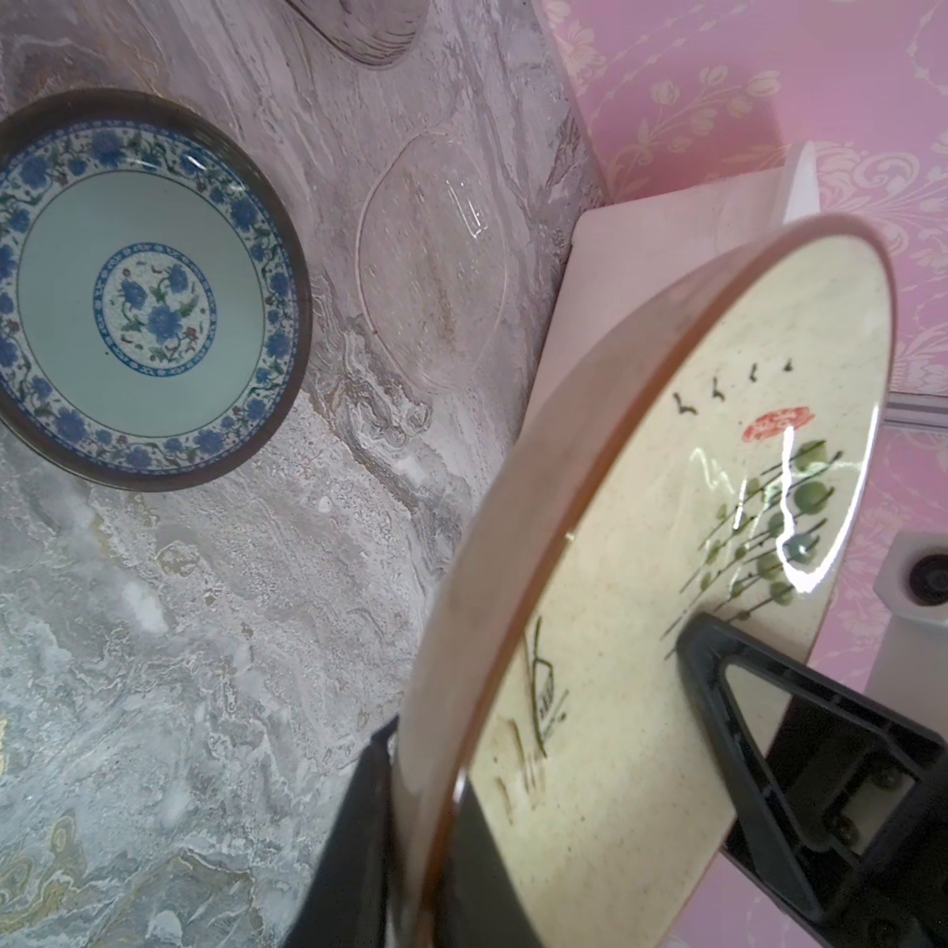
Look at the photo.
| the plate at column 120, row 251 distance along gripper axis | 0.18m |
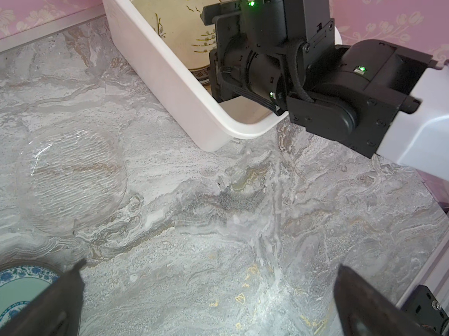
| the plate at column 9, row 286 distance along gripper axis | 0.16m |
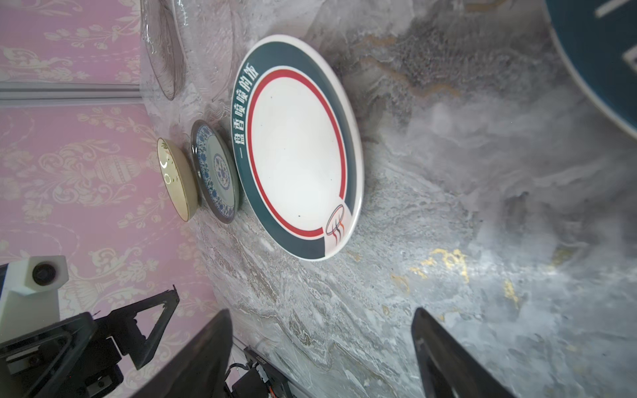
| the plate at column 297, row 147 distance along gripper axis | 0.14m |
